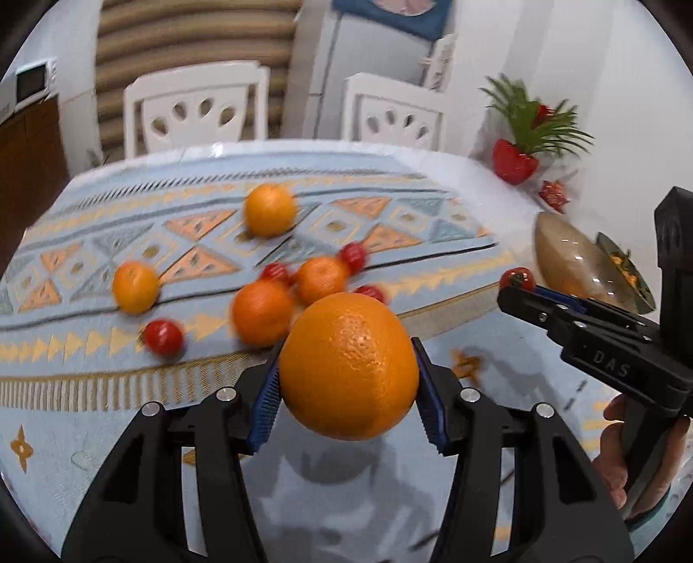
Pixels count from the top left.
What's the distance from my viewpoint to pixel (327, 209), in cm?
31.1 cm from the camera.
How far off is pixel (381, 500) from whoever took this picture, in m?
0.122 m from the camera.
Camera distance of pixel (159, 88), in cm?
Roughly 38.7 cm from the viewpoint.
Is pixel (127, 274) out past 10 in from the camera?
No
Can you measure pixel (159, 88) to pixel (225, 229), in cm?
Close to 51.8 cm.
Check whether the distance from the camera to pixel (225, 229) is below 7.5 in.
No
